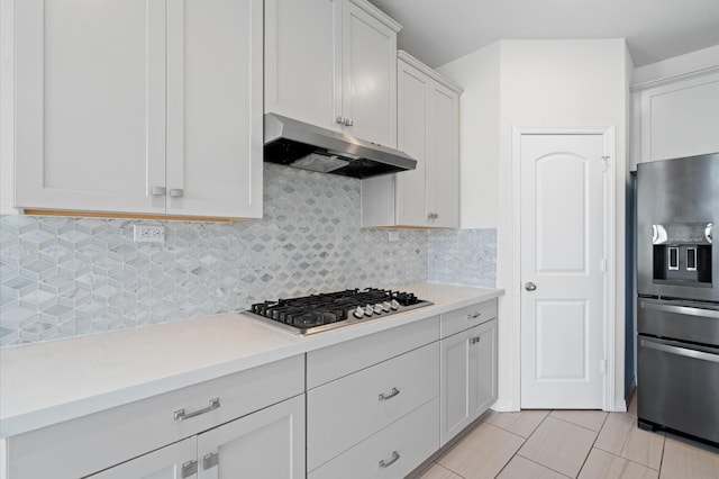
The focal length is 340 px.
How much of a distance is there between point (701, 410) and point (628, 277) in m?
1.18

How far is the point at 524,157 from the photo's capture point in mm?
2631

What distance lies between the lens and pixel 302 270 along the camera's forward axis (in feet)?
6.68

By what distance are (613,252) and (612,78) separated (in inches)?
51.7

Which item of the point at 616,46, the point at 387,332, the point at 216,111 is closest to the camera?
the point at 216,111

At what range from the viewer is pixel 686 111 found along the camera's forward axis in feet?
9.07

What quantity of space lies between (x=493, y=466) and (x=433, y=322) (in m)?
0.90

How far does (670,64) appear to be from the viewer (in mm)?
2908

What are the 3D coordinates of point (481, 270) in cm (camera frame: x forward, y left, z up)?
(274, -97, -25)

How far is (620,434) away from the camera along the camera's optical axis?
7.45ft

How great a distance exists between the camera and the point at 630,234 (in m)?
2.96

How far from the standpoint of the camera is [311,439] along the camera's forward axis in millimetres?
1312

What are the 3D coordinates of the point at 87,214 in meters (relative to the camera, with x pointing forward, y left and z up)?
(1.24, 0.98, 0.09)

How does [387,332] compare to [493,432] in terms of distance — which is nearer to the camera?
[387,332]

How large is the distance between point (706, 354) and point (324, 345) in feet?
7.81

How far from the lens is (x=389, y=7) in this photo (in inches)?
88.4

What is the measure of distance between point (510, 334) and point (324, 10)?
246cm

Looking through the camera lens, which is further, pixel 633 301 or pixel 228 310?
pixel 633 301

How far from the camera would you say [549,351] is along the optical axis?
103 inches

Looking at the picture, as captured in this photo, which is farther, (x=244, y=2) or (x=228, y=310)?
(x=228, y=310)

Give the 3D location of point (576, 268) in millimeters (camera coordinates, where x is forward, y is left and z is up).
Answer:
(2592, -1634, -215)

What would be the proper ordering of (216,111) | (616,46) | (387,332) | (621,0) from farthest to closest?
(616,46) → (621,0) → (387,332) → (216,111)

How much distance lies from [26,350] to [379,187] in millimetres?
1863
